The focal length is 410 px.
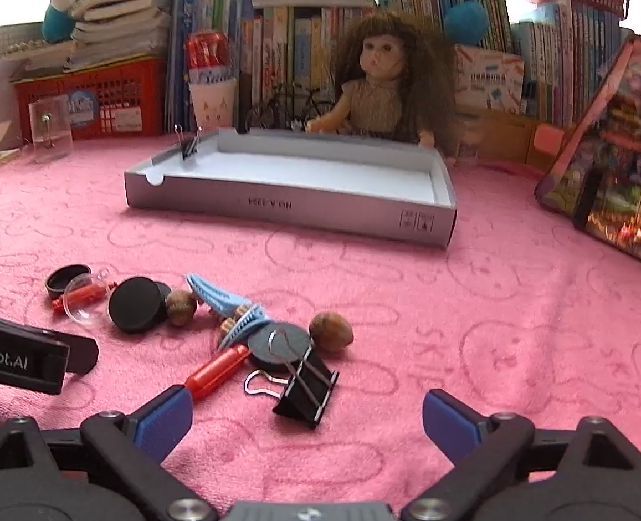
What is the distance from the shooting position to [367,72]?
0.56 metres

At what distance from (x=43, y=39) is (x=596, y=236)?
1113mm

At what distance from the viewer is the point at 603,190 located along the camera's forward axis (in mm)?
388

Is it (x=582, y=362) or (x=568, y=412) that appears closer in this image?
(x=568, y=412)

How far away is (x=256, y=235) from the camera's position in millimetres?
330

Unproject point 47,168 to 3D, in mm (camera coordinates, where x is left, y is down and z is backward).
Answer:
(415, -149, -522)

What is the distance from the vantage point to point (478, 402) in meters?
0.19

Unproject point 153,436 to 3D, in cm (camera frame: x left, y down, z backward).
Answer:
(4.6, 4.8, -10.0)

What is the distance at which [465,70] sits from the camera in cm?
57.8

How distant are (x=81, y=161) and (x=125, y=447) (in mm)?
606

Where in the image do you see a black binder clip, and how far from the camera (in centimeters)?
(308,386), 18.0 centimeters

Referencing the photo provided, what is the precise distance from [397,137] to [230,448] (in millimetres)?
503

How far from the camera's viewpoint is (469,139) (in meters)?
0.57

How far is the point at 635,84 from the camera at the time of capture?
0.34 meters

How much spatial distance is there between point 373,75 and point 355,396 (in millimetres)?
486

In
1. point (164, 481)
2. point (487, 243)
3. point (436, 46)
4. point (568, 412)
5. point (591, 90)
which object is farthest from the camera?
point (591, 90)

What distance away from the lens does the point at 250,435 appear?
0.540ft

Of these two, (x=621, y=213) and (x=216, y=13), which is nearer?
(x=621, y=213)
